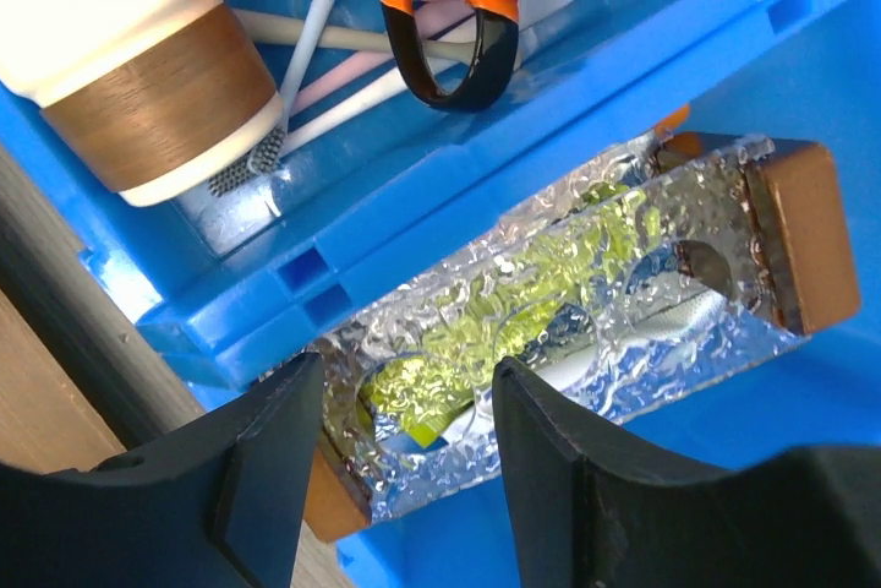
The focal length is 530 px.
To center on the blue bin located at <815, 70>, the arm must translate right.
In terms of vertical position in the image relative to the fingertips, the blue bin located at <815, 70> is further up.
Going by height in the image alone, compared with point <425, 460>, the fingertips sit higher.
